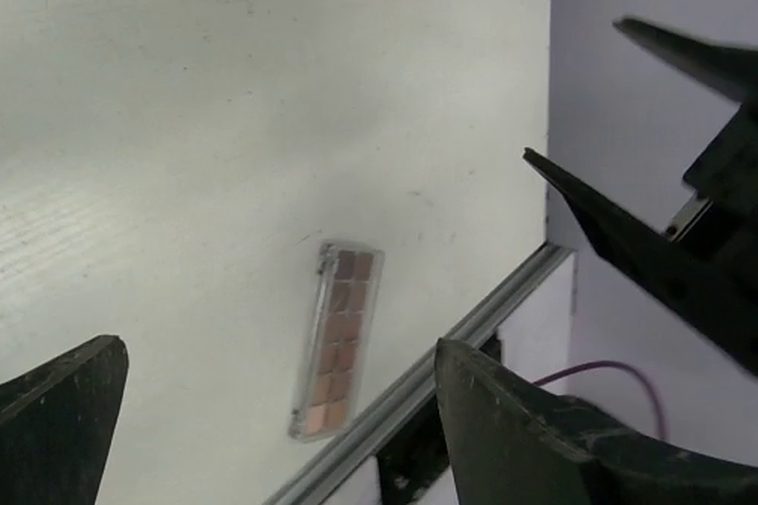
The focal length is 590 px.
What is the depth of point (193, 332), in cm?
30.8
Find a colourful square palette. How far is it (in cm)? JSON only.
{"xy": [351, 265], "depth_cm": 38.8}
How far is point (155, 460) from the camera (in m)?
0.309
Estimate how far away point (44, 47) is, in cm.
22.3
